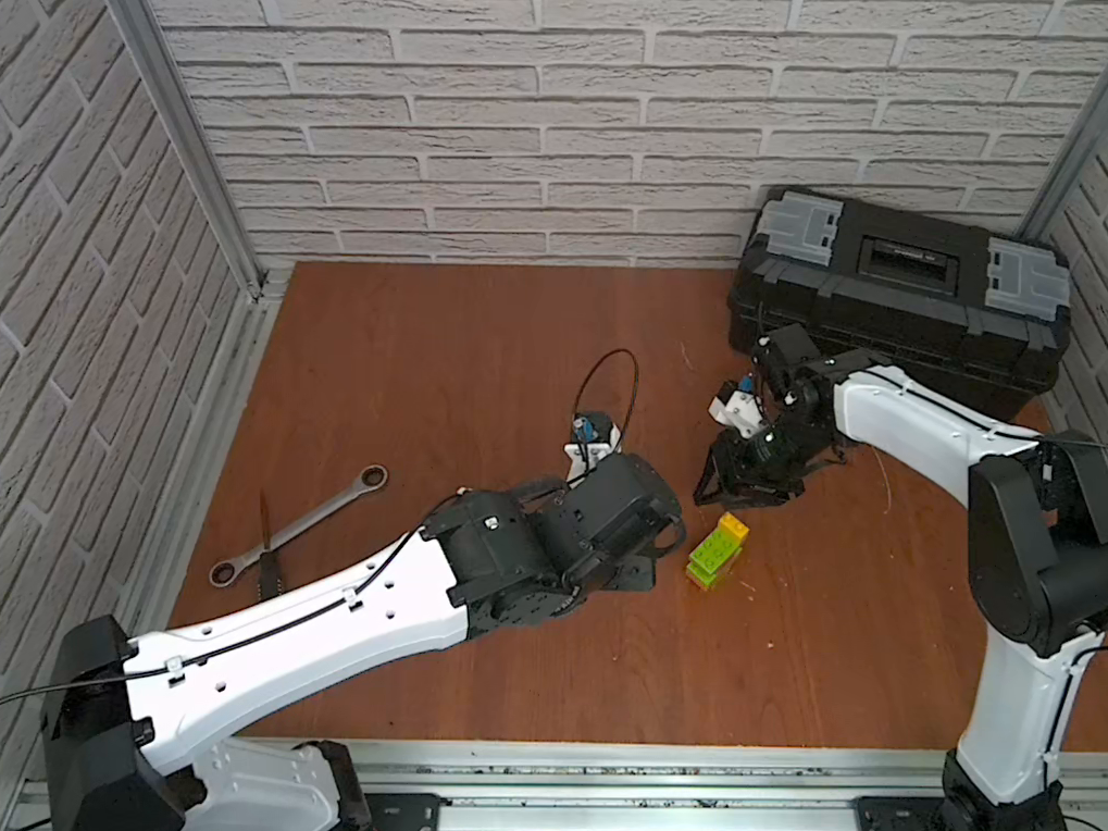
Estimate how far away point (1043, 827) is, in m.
0.694
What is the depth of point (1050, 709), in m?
0.585
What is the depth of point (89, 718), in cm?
45.2
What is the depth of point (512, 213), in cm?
118.0
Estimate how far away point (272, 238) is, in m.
1.212
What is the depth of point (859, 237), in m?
1.036
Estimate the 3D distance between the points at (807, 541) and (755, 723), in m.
0.228
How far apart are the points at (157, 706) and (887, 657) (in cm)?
74.3
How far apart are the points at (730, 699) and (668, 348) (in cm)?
48.6
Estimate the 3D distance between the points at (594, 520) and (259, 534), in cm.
59.1
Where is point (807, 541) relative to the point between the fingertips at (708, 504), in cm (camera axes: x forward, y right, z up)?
3.6, 12.6, -5.2
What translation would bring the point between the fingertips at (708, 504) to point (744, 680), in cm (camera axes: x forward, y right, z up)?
-6.7, 2.9, -17.9
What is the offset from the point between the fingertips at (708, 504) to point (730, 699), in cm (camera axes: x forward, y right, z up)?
-8.0, 1.1, -19.5
